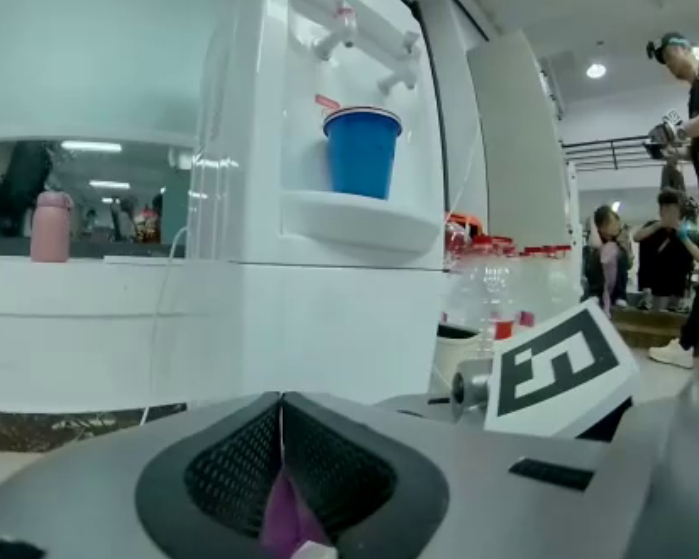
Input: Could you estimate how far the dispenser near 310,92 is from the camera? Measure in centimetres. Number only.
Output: 22.8
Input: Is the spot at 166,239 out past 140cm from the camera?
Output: No
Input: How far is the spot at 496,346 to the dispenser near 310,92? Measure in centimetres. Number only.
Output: 82.9
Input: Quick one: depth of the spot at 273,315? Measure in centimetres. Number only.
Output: 18.6
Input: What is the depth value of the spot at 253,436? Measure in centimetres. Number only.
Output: 7.8
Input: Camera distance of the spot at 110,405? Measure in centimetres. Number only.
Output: 30.7
